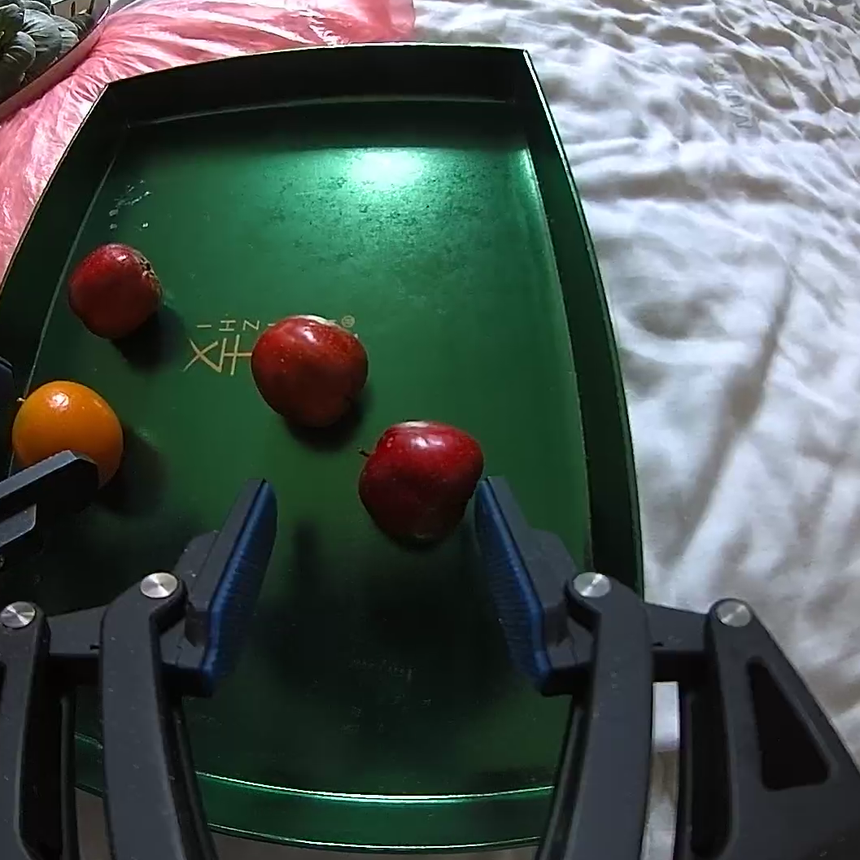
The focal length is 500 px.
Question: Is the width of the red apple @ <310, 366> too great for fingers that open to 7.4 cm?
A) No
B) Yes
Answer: A

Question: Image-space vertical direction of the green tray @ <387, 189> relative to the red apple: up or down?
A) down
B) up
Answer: B

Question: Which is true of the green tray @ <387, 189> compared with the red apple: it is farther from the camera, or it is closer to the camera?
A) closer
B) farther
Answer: B

